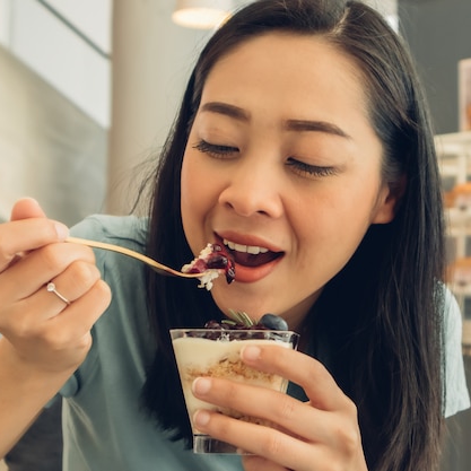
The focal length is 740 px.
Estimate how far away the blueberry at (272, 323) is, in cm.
104.0
